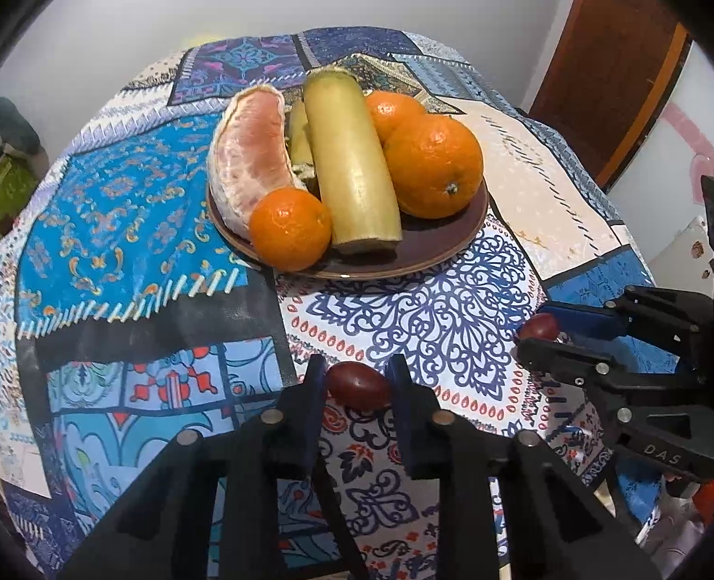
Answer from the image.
Quick check: how far is the point at x=266, y=393 from the point at x=306, y=460 (cm)? Return JSON. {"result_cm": 5.7}
I want to know how far the point at x=306, y=460 is from the camera. Use cm. Return JSON. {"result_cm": 6.8}
Is the camera more than 8 centimeters away from the point at x=269, y=362? Return JSON. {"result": true}
depth from camera for the point at x=422, y=193
Use cm. Return JSON. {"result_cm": 14.3}
Please report the distance between the lens and the point at x=338, y=268. Use cm. Return JSON. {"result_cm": 13.4}
I want to know how far the point at x=468, y=190 is from the camera. Use cm. Return JSON. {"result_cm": 14.6}
Guess how far the point at x=255, y=163 is from the lens. Use cm. Return JSON. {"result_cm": 13.0}
How much distance separates the camera from the point at x=266, y=393 (cm)? Return JSON. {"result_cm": 11.8}
